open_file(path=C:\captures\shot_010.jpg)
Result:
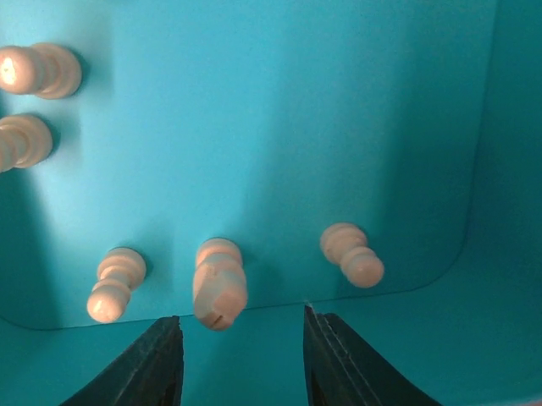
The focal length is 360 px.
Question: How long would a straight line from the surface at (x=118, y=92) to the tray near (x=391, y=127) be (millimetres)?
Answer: 90 mm

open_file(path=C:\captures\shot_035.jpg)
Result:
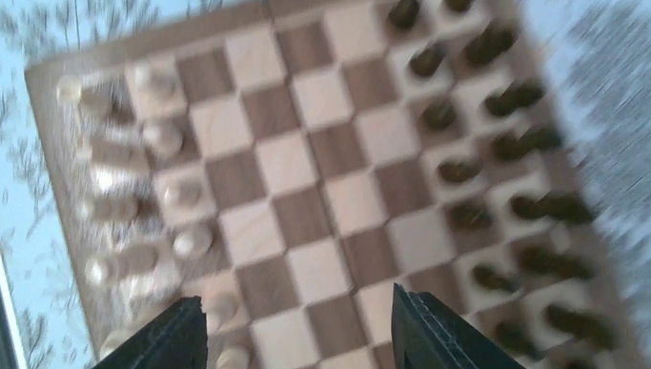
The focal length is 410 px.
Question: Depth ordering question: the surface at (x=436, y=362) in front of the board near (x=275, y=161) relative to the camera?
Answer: yes

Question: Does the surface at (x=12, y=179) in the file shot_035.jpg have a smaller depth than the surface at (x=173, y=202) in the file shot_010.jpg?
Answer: no

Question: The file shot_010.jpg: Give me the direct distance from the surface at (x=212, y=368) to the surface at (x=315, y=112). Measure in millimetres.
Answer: 90 mm

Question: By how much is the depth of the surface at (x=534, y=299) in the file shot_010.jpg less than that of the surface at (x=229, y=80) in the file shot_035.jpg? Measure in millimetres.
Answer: 114 mm

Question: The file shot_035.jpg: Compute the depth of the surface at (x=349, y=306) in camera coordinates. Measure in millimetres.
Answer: 225 mm

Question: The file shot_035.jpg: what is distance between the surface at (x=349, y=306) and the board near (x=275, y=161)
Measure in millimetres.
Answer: 88 mm

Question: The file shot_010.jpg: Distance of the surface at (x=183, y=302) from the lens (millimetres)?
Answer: 137 mm

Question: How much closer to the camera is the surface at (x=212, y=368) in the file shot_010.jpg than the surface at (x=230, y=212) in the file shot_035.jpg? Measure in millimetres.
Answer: 107 mm

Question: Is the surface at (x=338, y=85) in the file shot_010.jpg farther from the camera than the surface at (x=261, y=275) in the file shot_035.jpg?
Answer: no

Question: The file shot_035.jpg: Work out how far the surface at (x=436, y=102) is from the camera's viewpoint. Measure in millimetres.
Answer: 233 mm

